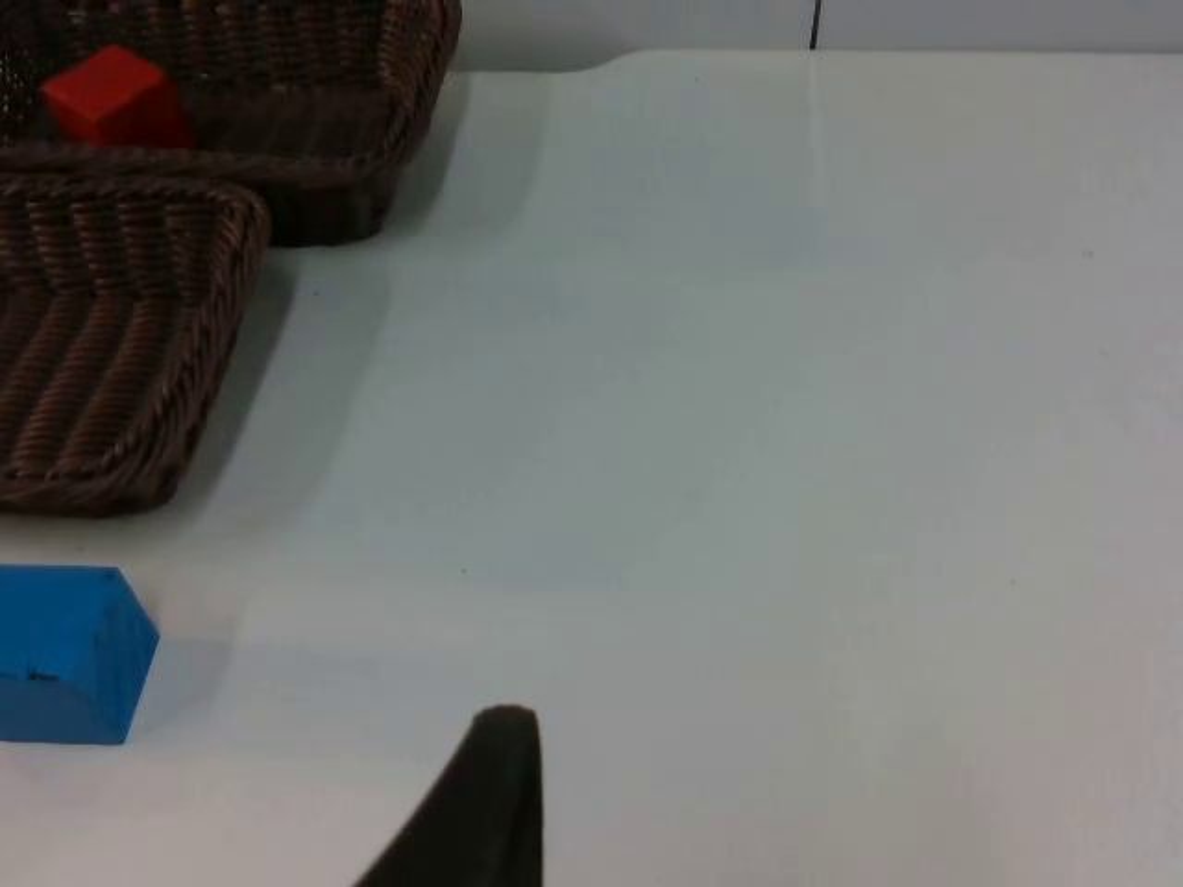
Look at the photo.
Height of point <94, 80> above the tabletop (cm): 7.1
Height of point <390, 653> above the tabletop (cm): 0.0
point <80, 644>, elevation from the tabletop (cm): 4.8
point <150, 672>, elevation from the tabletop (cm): 0.0
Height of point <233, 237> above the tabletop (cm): 6.7
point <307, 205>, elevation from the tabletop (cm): 3.8
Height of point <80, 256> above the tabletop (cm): 3.2
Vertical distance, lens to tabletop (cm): 38.8
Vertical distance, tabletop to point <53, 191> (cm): 6.3
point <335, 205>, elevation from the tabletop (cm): 3.6
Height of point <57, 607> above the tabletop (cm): 4.8
